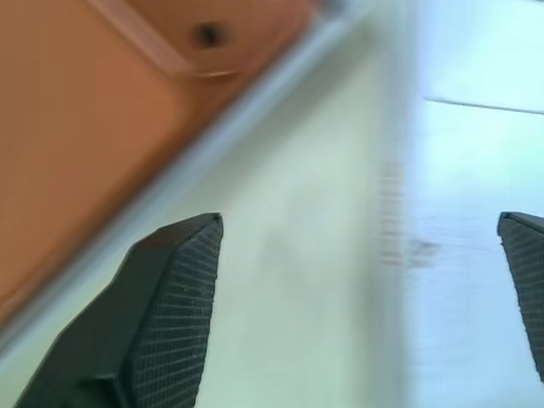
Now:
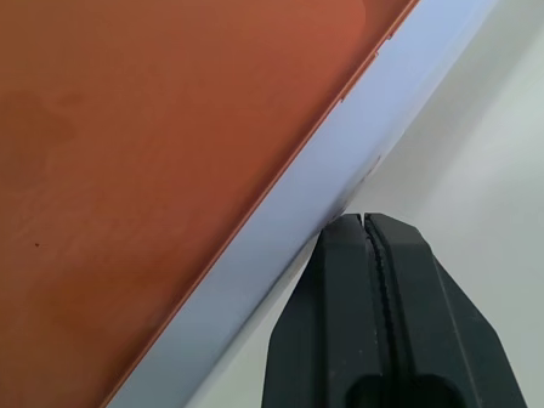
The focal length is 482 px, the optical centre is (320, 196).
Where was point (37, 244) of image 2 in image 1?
out of view
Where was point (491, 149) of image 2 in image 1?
[336, 167]
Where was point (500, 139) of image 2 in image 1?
[346, 159]
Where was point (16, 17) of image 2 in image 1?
out of view
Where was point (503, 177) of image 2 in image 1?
[343, 192]
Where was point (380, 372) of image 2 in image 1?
on the gripper
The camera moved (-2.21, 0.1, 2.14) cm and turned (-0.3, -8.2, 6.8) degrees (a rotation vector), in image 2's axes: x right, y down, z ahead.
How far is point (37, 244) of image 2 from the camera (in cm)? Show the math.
In image 1: out of view, so can't triangulate
Estimated depth ≈ 8.7 cm
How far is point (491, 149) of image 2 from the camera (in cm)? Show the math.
In image 1: (336, 167)
Lens distortion: small
Corrected for the turn = (336, 167) rotated by (0.3, 8.2, -6.8) degrees = (402, 158)
Shift in x = 402 - 491 = -89 px
Pixels from centre = 402 - 320 = 82 px
Depth = (focal length · move right - pixels from centre · move ahead) / shift = (482 · (-2.21) - 82 · 2.14) / (-89) = (-1065.22 - 175.48) / (-89) = -1240.7 / (-89) = 13.9 cm
